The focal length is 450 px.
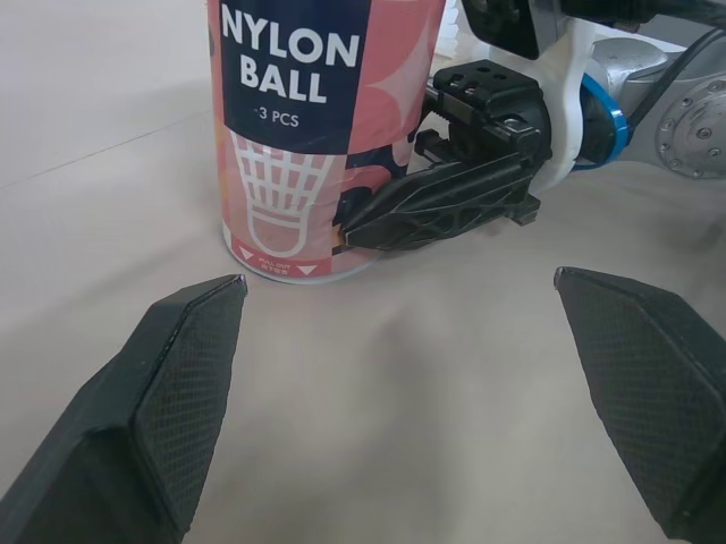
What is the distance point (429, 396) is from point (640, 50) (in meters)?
0.201

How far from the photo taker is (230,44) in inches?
4.69

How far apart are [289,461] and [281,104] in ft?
0.324

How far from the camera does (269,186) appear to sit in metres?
0.145

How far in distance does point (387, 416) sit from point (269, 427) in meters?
0.036

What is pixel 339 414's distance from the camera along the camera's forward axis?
0.449 ft

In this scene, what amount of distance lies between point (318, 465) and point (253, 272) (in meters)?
0.083

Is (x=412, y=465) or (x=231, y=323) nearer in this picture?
(x=231, y=323)

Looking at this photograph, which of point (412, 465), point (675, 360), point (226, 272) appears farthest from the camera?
point (226, 272)

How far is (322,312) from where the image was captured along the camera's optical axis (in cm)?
16.8

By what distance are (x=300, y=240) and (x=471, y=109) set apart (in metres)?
0.087

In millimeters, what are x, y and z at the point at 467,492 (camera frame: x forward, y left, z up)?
(125, -29, -62)

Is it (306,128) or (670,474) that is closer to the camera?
(670,474)

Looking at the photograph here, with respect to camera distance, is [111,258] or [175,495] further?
[111,258]

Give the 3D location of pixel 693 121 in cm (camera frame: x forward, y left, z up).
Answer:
(21.5, -16.0, 7.4)

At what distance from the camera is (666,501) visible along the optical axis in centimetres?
6.6

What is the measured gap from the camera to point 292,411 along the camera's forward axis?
135 mm

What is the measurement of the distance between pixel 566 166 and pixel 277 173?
0.128 metres

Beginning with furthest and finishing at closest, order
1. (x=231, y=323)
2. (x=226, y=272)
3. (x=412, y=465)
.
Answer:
(x=226, y=272), (x=412, y=465), (x=231, y=323)

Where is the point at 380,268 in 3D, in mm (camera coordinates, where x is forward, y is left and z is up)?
(193, -7, 2)

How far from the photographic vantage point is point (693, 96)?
0.691ft

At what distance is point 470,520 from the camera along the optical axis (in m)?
0.119

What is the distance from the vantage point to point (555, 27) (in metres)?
0.162
